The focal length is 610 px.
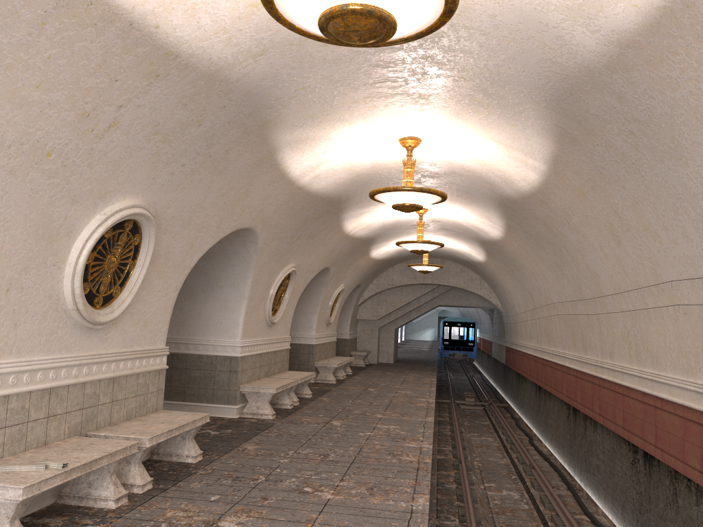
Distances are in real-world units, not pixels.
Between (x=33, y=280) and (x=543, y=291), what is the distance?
407 inches

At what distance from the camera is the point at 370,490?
233 inches

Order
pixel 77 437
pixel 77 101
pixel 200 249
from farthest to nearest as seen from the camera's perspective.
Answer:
pixel 200 249
pixel 77 437
pixel 77 101

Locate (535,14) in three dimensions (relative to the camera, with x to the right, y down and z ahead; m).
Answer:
(1.29, -1.74, 4.25)

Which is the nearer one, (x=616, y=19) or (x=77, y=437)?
(x=616, y=19)

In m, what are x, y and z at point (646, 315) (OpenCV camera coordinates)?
(3.36, 0.59, 6.93)

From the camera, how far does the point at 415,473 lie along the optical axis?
6.69 meters

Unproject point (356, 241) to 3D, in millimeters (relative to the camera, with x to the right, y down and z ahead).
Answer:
(121, -525, 14318)

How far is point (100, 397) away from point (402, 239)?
1183 cm

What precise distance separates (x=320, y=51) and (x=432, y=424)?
6753mm

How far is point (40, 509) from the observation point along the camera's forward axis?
16.2ft

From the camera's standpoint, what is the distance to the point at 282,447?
769cm

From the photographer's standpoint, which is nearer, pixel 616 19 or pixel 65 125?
pixel 616 19

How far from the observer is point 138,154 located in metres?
5.15

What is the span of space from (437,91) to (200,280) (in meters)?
5.35

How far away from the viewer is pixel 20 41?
347cm

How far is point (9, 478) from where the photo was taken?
4000 millimetres

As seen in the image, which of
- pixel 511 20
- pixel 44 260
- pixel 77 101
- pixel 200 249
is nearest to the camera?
pixel 77 101

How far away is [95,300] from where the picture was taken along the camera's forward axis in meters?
5.55

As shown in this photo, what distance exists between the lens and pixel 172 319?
32.9ft

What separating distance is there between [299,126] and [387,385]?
10372mm

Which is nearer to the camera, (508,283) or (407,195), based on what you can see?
(407,195)

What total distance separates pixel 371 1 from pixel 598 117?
10.0 feet
